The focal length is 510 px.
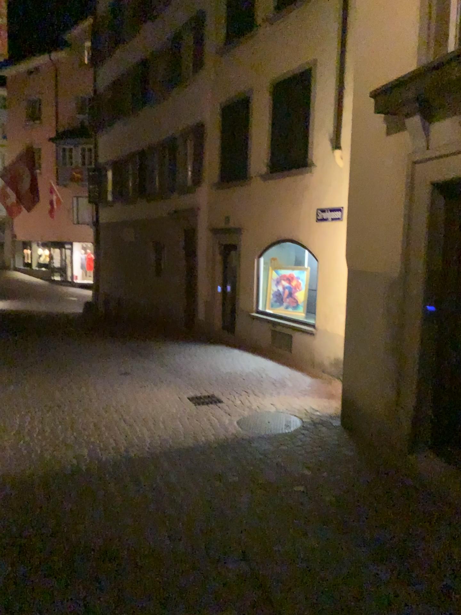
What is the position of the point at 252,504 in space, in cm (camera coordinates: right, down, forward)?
(16, 144, 362)

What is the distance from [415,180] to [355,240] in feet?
2.70

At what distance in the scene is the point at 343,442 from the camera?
4938mm

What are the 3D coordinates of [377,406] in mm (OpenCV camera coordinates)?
(1383, 987, 4816)

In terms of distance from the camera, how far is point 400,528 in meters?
3.30

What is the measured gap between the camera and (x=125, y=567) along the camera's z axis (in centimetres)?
284

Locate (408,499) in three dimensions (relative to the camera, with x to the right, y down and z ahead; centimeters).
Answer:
(129, 144, 372)

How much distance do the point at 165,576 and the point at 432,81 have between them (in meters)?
3.69

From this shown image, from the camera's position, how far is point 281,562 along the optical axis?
2891 millimetres

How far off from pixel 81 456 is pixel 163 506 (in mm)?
1196

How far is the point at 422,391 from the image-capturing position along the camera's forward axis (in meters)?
4.47

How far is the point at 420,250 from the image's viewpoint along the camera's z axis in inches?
170

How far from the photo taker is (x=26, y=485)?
3.87 metres

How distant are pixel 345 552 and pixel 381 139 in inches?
136

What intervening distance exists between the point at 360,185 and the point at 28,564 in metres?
4.02

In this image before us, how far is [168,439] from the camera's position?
15.9 feet

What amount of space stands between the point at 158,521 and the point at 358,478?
1655 millimetres

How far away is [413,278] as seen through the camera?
4.43m
